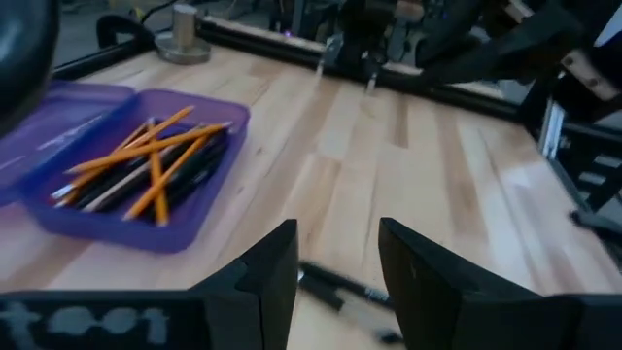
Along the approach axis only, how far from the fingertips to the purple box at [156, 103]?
Measured along the approach axis, the fingertips are short of the purple box at [156, 103] by 30.2 cm.
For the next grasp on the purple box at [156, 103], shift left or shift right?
In the photo, the purple box at [156, 103] is found to the left of the gripper.
